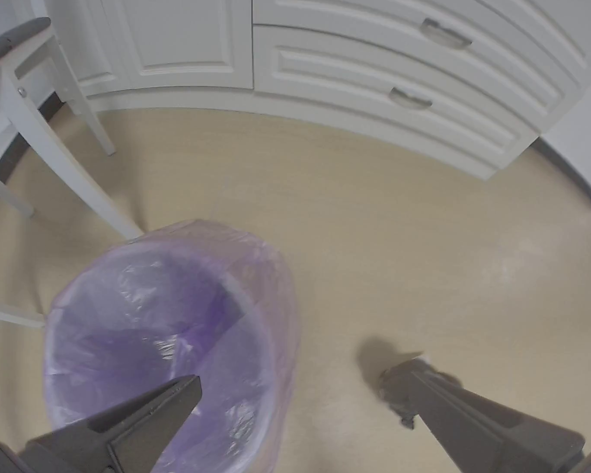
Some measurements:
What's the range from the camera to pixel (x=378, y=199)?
0.533 m
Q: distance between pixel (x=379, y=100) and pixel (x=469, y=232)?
0.426 m
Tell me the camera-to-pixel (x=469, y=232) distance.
0.525 m
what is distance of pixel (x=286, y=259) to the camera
0.443 m
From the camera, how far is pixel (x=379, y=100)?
0.517 m
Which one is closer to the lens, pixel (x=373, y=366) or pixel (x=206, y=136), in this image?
Pixel (x=373, y=366)
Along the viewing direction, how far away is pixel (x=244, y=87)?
0.553 m
